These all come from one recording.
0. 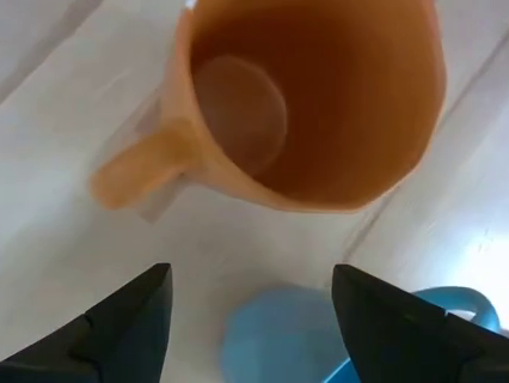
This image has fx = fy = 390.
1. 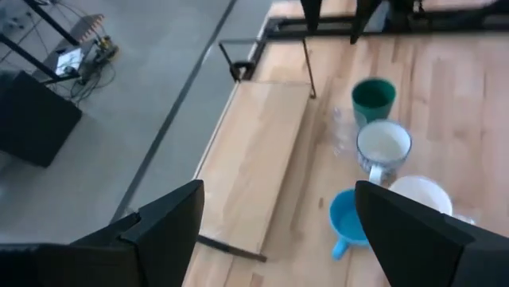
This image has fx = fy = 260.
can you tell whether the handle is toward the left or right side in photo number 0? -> left
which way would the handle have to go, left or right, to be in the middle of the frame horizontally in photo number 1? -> left
